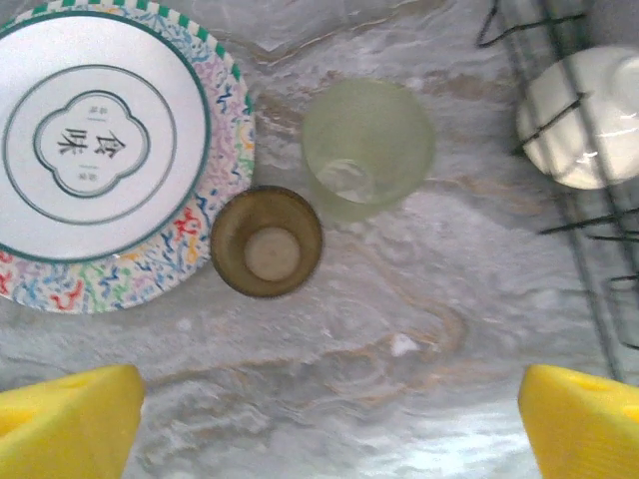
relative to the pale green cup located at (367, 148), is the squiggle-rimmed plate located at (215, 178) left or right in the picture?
left
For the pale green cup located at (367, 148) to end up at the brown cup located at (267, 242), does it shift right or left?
left
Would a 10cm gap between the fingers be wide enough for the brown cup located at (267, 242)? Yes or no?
yes
